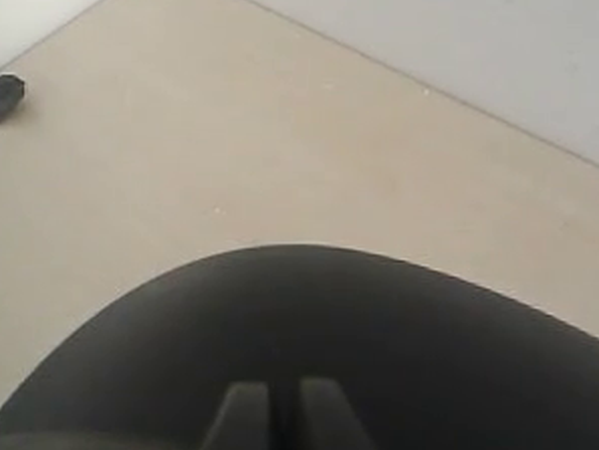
I'm wondering how far the spot at (491, 25) is from the spot at (33, 297). [cm]

36.7

What depth does the camera see the spot at (299, 192) at, in cm?

71.2

Which sits closer to the camera, the spot at (33, 297) or the spot at (597, 305), in this frame?

spot at (597, 305)

the depth at the spot at (27, 192), in cm?

77.8

The spot at (577, 182): more than 100cm from the lens or not? True or false?

false

Distance between the spot at (178, 184) and the spot at (577, 182) please
[cm]

28.9

